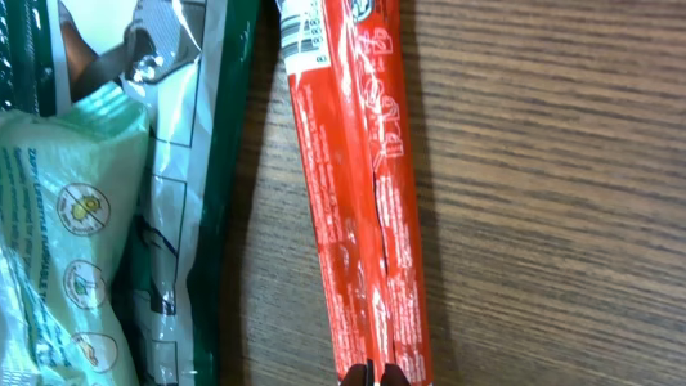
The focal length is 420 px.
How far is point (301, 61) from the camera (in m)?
0.105
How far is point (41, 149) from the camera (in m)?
0.098
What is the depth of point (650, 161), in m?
0.095
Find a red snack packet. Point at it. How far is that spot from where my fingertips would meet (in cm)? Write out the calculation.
Where the fingertips would meet: pixel (374, 384), depth ≈ 9.5 cm
Red snack packet: pixel (341, 32), depth ≈ 10.1 cm
Forward = object depth − fingertip depth = 10.1 − 9.5 = 0.6 cm
Right of the fingertips ≈ -0.8 cm
Down from the fingertips ≈ -8.3 cm
Distance = √(forward² + right² + down²) = √(0.6² + (-0.8)² + (-8.3)²) = 8.4 cm
